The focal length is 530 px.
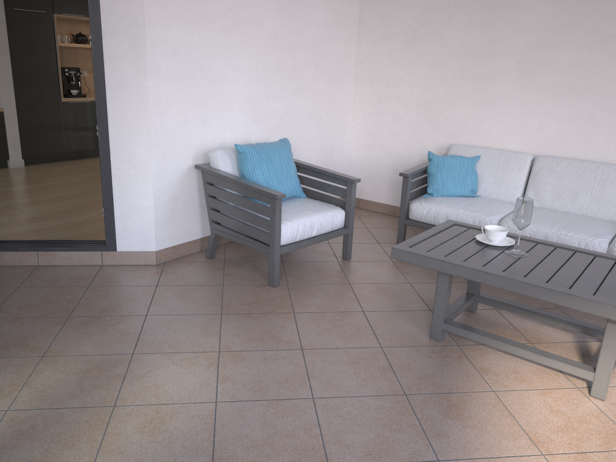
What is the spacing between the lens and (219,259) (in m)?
3.74

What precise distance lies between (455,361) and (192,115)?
2.26m

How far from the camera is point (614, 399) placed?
2.32m

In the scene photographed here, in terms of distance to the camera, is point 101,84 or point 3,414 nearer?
point 3,414

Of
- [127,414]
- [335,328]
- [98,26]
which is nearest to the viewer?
[127,414]

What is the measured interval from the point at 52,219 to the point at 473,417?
407 cm

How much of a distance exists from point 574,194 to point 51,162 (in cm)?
643

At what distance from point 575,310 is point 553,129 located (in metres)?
1.51

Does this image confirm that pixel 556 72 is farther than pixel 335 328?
Yes

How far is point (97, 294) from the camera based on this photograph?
311 centimetres

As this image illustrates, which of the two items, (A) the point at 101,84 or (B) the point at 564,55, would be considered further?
(B) the point at 564,55

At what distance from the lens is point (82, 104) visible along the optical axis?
7.35 m

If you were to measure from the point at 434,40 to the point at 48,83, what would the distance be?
5.10m

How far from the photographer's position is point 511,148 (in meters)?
4.23

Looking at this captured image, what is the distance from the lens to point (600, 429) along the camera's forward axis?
6.96 feet

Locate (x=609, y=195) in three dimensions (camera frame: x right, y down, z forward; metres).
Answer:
(2.05, -0.24, 3.63)

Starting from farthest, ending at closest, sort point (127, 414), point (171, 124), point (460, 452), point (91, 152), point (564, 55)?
1. point (91, 152)
2. point (564, 55)
3. point (171, 124)
4. point (127, 414)
5. point (460, 452)

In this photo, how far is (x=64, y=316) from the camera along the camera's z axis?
9.30 feet

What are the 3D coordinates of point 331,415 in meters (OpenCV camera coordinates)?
(0.09, 0.74, 2.13)

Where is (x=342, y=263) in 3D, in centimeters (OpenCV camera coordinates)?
(24, 23, 377)

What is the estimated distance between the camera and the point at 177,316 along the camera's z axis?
2891mm

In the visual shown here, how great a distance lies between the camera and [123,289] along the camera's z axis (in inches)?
126

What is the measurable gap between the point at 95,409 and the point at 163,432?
0.32 meters
